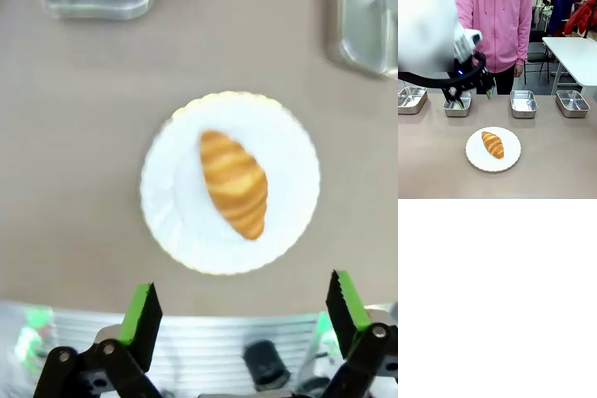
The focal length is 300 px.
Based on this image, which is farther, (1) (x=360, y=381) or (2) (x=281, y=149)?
(2) (x=281, y=149)

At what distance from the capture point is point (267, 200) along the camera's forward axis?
37.0cm

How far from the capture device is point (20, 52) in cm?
28.9

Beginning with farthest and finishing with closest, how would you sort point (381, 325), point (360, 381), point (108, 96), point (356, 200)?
point (356, 200)
point (108, 96)
point (381, 325)
point (360, 381)

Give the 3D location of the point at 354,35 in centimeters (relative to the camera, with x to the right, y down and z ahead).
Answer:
(21.5, -23.2, 34.0)

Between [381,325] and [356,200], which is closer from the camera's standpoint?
[381,325]

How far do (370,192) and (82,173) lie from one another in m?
0.402

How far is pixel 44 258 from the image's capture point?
0.355 meters

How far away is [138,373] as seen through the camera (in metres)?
0.079

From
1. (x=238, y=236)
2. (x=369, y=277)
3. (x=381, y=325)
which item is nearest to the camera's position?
(x=381, y=325)

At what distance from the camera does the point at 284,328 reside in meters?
0.625

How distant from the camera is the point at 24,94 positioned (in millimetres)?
303

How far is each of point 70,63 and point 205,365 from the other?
646mm

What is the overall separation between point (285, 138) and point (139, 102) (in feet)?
0.586

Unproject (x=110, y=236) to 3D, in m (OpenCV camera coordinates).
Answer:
(-0.110, 0.045, 0.361)

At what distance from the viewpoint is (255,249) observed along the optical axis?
382 mm

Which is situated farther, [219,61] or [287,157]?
[287,157]

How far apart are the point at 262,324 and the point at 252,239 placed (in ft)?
1.108

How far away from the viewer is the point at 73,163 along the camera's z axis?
1.092 feet

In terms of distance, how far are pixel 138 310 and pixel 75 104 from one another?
0.918 ft

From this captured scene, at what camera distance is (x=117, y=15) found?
28.4 centimetres

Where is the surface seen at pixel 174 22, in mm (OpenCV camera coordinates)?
(-32, -207, 312)

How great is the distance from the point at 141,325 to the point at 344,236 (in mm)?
390
